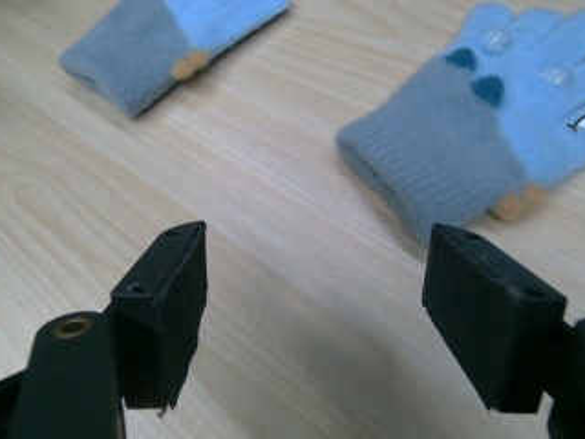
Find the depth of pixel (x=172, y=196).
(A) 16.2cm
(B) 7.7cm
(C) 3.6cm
A
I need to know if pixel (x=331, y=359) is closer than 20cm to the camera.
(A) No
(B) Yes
B
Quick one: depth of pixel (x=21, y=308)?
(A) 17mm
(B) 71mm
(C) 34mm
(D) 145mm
D
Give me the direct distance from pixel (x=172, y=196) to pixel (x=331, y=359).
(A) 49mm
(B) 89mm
B
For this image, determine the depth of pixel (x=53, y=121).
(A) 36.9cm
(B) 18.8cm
B
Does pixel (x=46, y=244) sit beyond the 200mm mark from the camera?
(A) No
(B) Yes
A
